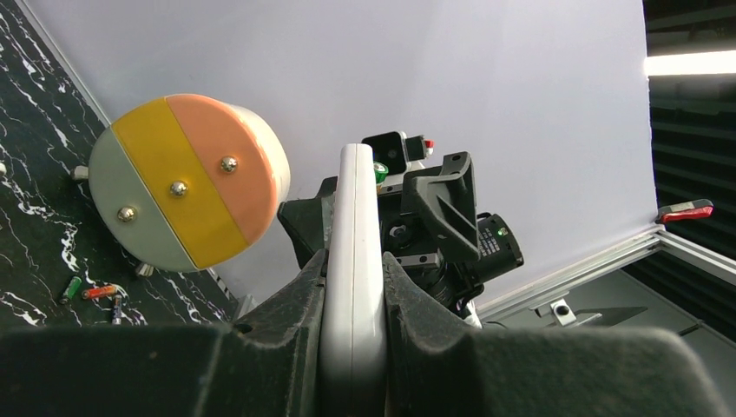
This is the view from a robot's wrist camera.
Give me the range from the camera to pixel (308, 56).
about 68.2 centimeters

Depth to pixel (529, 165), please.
about 78.7 centimeters

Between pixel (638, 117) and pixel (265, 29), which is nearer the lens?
pixel (265, 29)

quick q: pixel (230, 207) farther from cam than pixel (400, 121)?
no

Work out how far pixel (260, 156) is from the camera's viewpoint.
about 49.3 centimeters

